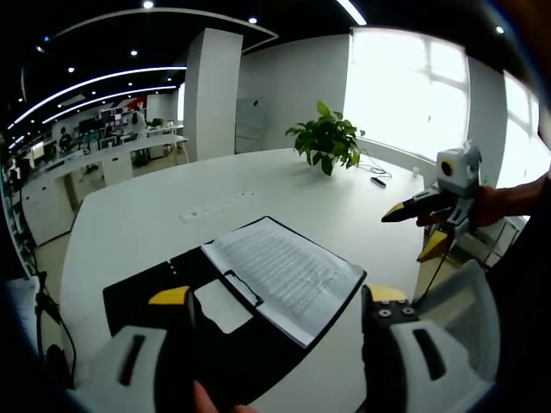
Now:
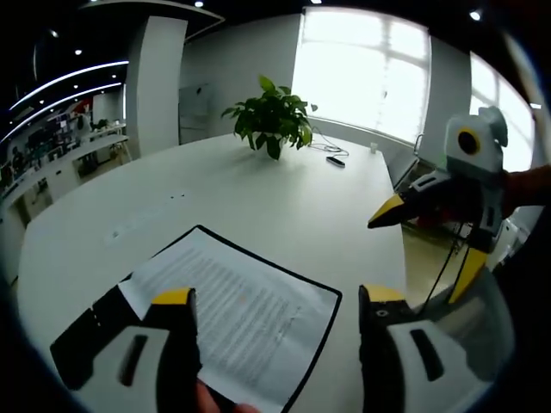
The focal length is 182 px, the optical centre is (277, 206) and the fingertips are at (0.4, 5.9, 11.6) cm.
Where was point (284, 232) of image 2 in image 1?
[331, 229]
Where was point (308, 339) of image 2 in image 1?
[340, 293]
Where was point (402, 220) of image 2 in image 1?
[405, 219]
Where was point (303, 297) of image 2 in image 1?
[339, 267]
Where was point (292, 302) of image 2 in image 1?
[332, 269]
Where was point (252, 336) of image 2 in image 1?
[303, 284]
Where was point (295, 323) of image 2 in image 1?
[332, 281]
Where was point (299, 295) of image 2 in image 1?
[337, 265]
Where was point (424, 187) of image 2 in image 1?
[419, 198]
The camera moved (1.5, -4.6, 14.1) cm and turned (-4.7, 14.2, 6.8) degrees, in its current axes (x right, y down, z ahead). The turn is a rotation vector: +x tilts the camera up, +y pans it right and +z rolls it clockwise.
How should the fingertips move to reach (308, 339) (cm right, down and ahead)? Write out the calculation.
In image 1: (340, 293)
Lens distortion: too large to triangulate
Depth: about 18.3 cm
Right of the camera: about 4.0 cm
Down from the camera: about 16.9 cm
From the fingertips = (right, down, depth) - fingertips = (4.0, 16.9, 18.3) - (0.4, 5.9, 11.6) = (3.6, 11.0, 6.7) cm
Would the fingertips close on that exact spot? no
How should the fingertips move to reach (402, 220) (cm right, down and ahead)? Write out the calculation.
In image 1: (405, 219)
Lens distortion: too large to triangulate
Depth: about 16.4 cm
Right of the camera: about 13.7 cm
Down from the camera: about 1.6 cm
From the fingertips = (right, down, depth) - fingertips = (13.7, 1.6, 16.4) - (0.4, 5.9, 11.6) = (13.3, -4.3, 4.8) cm
Would the fingertips close on that exact spot? no
